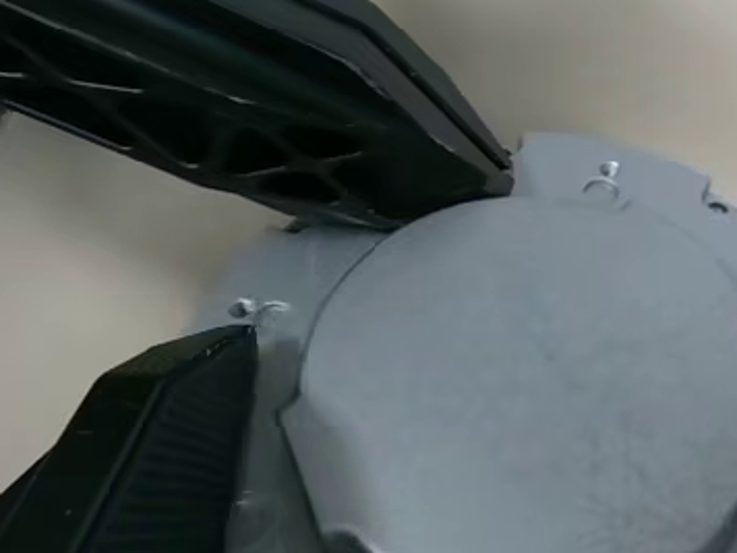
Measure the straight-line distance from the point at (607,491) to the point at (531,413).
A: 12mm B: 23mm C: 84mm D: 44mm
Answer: A
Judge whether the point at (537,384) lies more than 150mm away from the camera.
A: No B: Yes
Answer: A
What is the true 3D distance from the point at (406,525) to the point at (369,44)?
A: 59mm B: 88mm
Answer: A
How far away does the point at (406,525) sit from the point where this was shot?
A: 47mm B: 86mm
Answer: B
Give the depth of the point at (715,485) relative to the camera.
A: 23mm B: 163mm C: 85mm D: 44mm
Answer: C
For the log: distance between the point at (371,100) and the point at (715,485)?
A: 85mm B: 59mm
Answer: B
